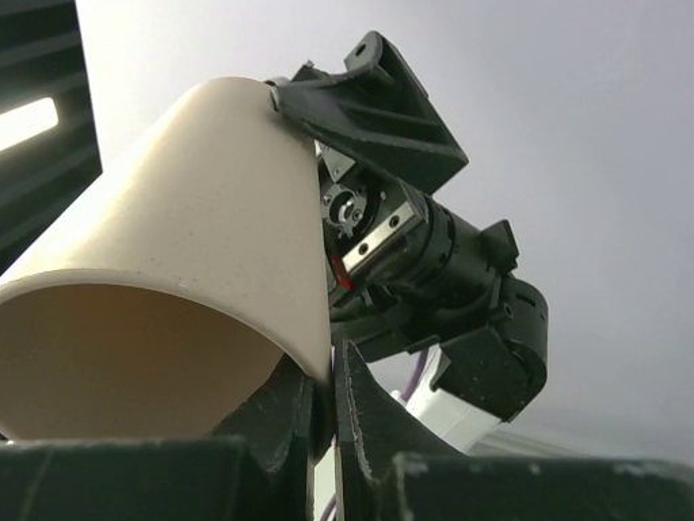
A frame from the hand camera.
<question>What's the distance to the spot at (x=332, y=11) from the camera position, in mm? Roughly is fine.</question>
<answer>~568 millimetres</answer>
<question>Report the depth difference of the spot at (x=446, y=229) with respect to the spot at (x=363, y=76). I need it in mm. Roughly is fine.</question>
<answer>~75 millimetres</answer>
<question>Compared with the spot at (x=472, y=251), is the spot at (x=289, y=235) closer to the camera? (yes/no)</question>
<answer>Yes</answer>
